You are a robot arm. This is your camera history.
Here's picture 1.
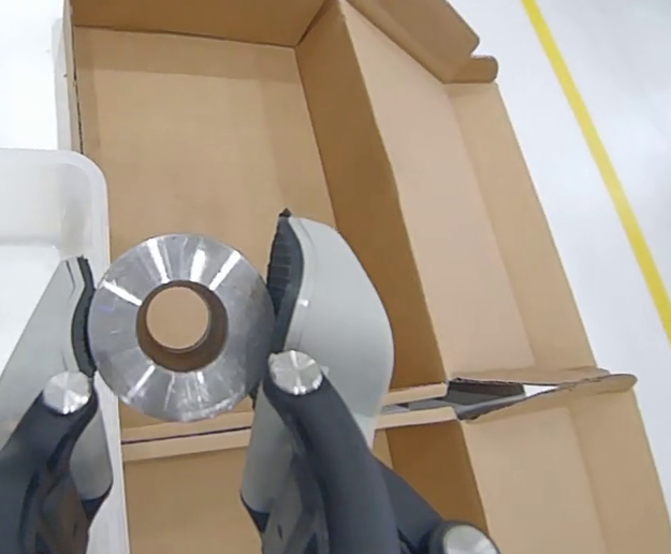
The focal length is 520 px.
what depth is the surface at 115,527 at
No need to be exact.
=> ~20 cm
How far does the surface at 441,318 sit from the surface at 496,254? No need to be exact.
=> ~19 cm
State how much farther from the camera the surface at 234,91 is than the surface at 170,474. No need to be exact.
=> ~11 cm
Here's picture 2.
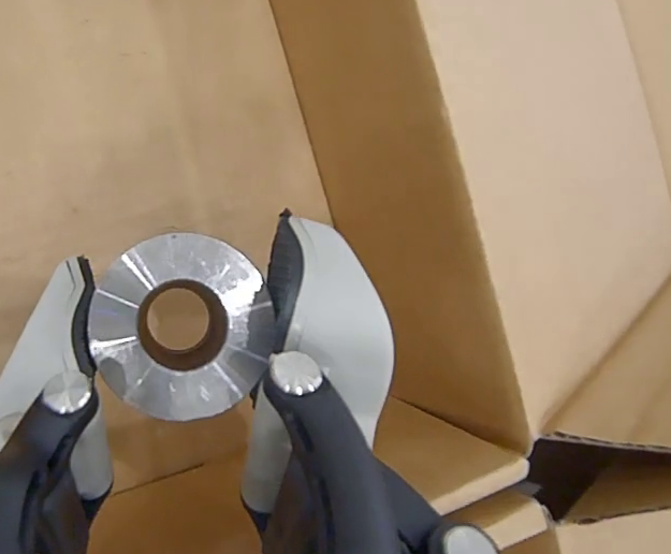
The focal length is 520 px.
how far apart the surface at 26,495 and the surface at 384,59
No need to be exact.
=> ~14 cm
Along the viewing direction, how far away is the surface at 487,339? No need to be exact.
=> ~15 cm
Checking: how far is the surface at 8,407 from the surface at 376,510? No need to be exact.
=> ~6 cm
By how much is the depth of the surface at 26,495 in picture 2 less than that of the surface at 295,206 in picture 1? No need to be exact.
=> 35 cm
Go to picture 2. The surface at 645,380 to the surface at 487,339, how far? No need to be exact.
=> ~6 cm
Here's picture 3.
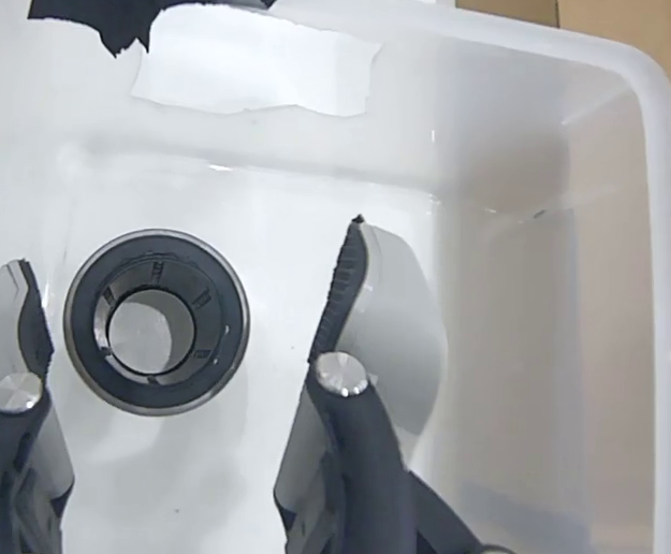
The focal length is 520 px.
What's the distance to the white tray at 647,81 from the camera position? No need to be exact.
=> ~16 cm
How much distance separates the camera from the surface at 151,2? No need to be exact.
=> ~13 cm
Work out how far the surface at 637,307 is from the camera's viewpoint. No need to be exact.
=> ~16 cm
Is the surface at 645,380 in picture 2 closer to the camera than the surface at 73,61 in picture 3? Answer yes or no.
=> no
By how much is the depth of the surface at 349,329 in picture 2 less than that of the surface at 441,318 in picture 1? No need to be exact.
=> 26 cm
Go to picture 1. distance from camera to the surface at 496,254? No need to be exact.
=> ~53 cm
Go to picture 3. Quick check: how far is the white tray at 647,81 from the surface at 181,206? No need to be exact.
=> ~16 cm
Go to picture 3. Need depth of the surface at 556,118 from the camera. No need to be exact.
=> ~19 cm
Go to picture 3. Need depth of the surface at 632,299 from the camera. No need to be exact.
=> ~16 cm
